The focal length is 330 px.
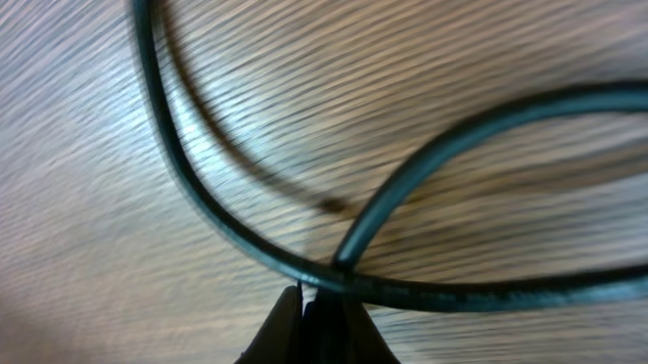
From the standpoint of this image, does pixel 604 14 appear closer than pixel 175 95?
Yes

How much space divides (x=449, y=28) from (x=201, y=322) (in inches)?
4.83

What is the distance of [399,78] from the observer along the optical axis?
0.075 metres

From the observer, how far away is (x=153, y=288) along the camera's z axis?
12.3cm

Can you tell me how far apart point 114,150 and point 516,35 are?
11.5 cm

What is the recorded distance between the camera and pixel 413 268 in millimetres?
91

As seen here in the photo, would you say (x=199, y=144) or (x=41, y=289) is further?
(x=41, y=289)

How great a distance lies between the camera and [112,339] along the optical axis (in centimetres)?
14.2

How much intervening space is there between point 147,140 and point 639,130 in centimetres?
12.2

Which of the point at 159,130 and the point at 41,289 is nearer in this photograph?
the point at 159,130

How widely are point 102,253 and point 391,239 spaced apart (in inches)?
4.28

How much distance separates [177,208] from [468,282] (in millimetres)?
90

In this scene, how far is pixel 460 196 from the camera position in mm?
81

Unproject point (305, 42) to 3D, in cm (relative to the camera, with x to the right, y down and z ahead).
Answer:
(-0.4, -3.3, 7.8)

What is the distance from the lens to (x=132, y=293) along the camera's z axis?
12.7 centimetres

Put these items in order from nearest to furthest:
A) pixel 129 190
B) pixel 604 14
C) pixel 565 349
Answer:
pixel 604 14 → pixel 565 349 → pixel 129 190

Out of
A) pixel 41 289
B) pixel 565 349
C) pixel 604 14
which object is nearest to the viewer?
pixel 604 14

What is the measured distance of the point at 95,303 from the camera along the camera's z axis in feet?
0.448

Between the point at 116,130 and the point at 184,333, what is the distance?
0.080m

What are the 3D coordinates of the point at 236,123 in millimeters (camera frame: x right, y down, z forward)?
(-24, -16, 90)

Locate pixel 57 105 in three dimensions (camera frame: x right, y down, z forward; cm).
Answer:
(-8.6, -2.5, 10.6)

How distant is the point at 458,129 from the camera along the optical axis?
75 millimetres

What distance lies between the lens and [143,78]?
0.093m
